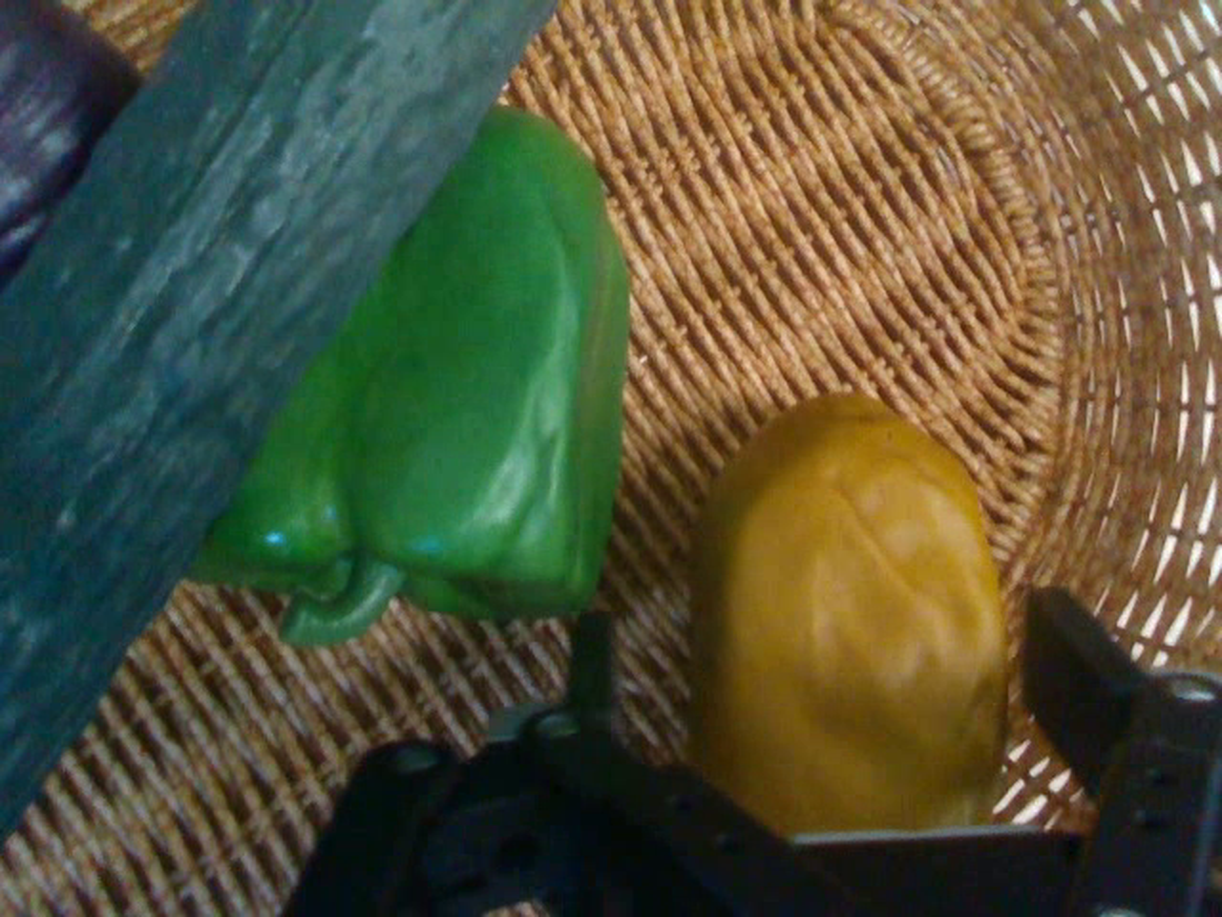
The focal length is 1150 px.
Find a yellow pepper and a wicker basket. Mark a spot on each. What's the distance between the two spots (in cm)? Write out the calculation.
Yellow pepper: at (850, 629), depth: about 17.3 cm
Wicker basket: at (944, 209), depth: about 24.9 cm
Offset in the image plane: about 8.7 cm
Depth offset = 24.9 - 17.3 = 7.6 cm
Straight-line distance = sqrt(offset in the image plane^2 + depth offset^2) = sqrt(8.7^2 + 7.6^2) = 11.6 cm
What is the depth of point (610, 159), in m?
0.237
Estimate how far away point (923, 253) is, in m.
0.247
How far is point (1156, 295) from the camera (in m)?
0.243
